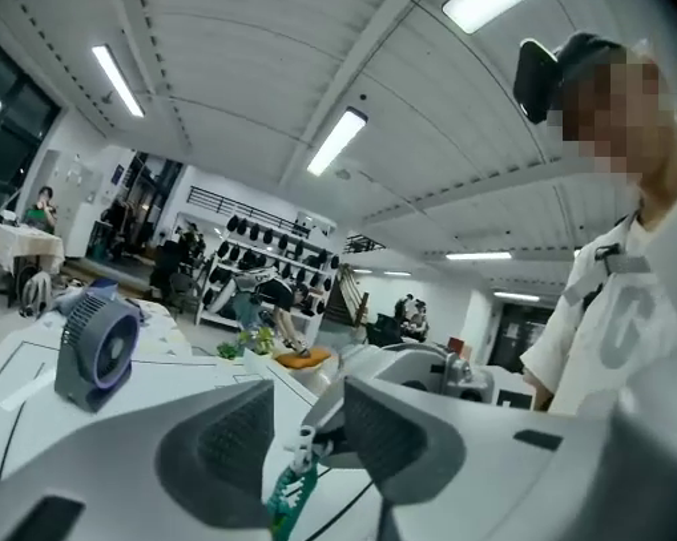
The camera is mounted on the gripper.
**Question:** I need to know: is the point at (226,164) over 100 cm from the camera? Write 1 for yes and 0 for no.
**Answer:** 1

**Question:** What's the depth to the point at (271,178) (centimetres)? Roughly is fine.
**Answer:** The point at (271,178) sits about 355 cm away.

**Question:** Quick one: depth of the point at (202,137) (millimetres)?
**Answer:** Somewhere near 2471 mm.

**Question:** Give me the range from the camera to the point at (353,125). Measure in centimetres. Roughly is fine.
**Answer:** 156 cm.

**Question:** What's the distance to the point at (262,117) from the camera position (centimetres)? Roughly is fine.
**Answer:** Estimated at 202 cm.

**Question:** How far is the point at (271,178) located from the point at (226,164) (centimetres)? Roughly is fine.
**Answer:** I get 92 cm.

